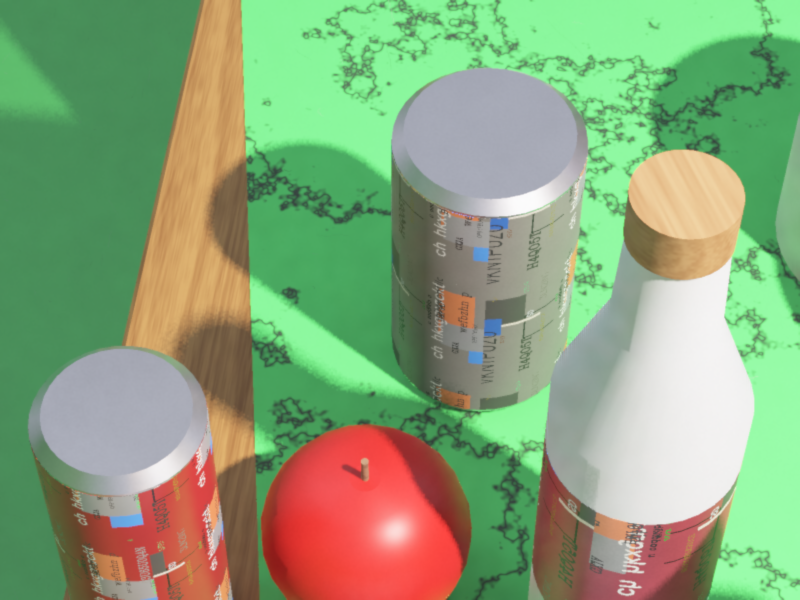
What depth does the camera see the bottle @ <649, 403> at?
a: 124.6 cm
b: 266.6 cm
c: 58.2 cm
c
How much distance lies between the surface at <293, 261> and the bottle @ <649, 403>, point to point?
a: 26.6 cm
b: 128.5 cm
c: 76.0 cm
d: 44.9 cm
a
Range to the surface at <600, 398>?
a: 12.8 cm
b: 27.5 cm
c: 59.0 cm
c
